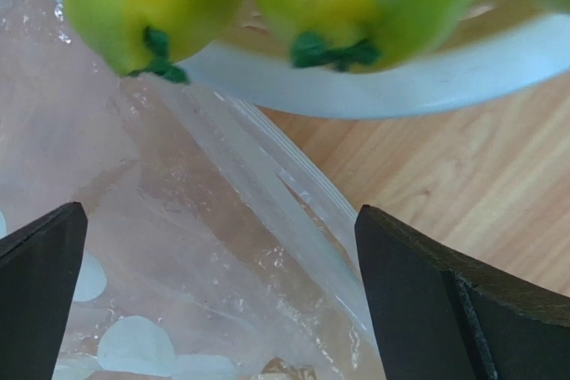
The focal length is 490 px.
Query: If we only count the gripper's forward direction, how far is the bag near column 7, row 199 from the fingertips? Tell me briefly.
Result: Estimated 4.3 cm.
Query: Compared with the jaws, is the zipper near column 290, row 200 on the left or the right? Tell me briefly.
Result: Going by the photo, right.
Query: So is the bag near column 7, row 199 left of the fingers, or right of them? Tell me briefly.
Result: My answer: left.
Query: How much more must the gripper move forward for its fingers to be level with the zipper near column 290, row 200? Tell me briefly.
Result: That'd be 3.0 cm.
